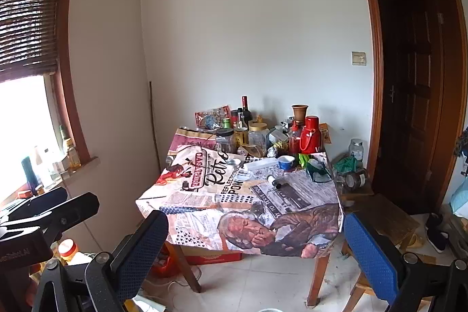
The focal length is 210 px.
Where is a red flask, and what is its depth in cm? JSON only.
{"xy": [310, 137], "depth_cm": 93.3}
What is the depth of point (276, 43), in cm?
110.9
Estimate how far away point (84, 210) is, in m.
0.11
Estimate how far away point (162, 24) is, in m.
1.15
